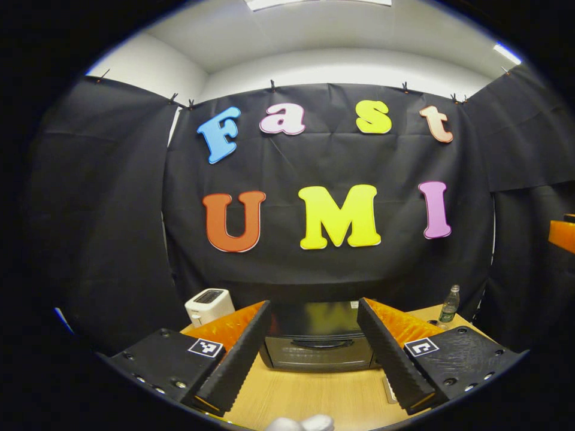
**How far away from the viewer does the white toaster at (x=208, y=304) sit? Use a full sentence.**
The distance from the camera to the white toaster at (x=208, y=304) is 59.1 centimetres.

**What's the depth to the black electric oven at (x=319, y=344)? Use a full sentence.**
The black electric oven at (x=319, y=344) is at a depth of 33.7 centimetres.

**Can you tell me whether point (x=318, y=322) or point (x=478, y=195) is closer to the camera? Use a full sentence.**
Comparing point (x=318, y=322) and point (x=478, y=195), the smaller distance from the camera belongs to point (x=318, y=322).

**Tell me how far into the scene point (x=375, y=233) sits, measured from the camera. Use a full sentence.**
In this image, the depth of point (x=375, y=233) is roughly 77.4 centimetres.

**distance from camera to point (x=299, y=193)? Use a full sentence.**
The depth of point (x=299, y=193) is 83.7 centimetres.

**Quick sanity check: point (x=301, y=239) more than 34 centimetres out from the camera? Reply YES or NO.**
YES.

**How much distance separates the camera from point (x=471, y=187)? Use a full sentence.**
The picture puts point (x=471, y=187) at a depth of 67.7 centimetres.

